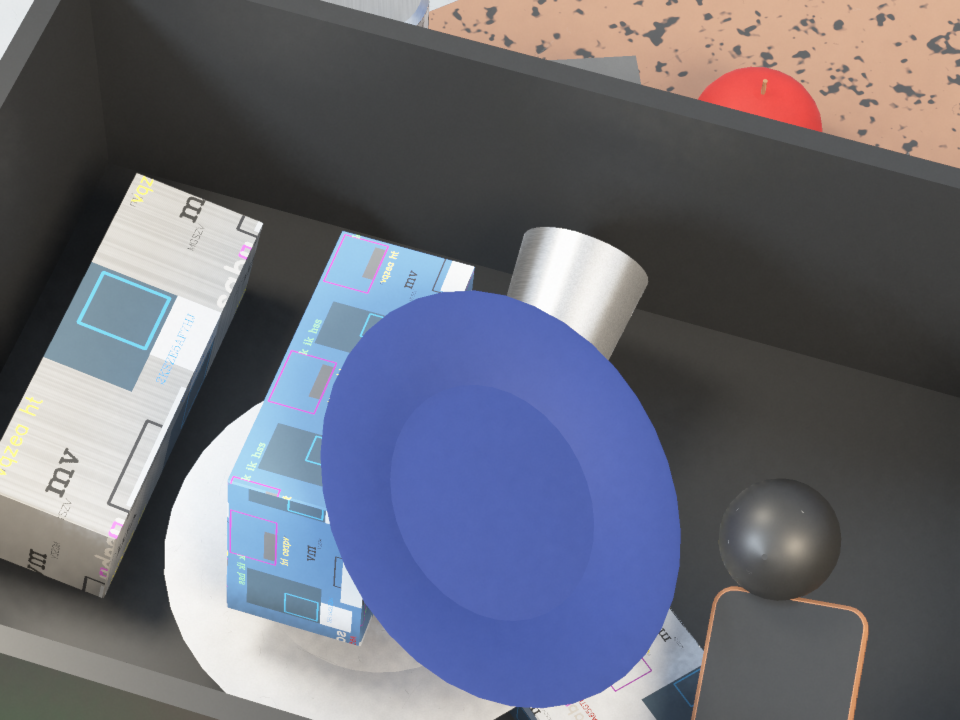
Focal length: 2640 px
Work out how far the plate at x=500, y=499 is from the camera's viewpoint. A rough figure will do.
Approximately 1.2m.
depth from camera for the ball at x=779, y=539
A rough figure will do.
Approximately 1.2m.
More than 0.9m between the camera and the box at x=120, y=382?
Yes.
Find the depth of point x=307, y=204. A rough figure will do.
Approximately 1.5m.
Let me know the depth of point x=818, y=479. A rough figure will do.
Approximately 1.4m.
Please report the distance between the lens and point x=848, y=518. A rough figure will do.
Approximately 1.4m.
